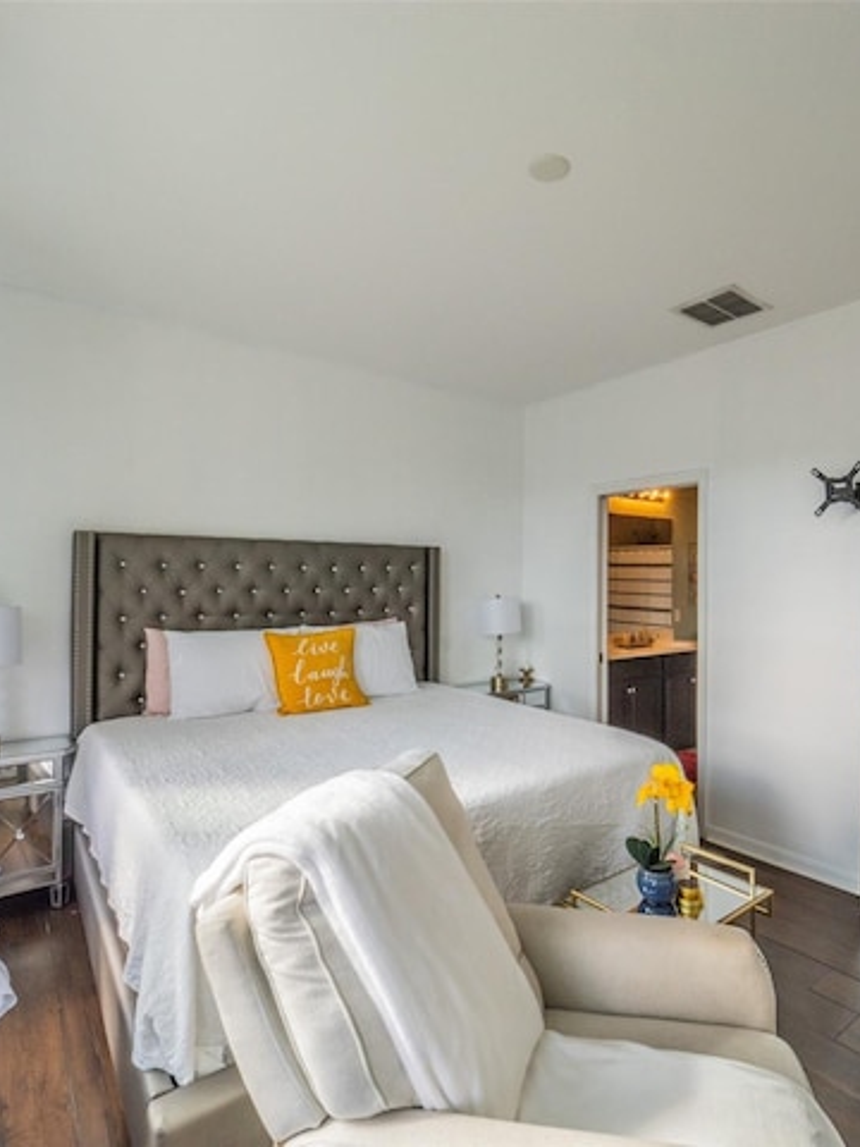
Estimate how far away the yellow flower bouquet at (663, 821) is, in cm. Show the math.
Edge pixels: (672, 760), (648, 871)
Physical size: about 32.6 cm
Size in pixels = sqrt((672 - 648)^2 + (871 - 760)^2) = 114 px
Focal length: about 650 px
Depth = focal length * physical size / size in pixels = 650 * 32.6 / 114 = 185.9 cm
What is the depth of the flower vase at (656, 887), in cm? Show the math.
Edge pixels: (660, 864), (660, 916)
Physical size: about 14.6 cm
Size in pixels = 916 - 864 = 52 px
Depth = focal length * physical size / size in pixels = 650 * 14.6 / 52 = 182.5 cm
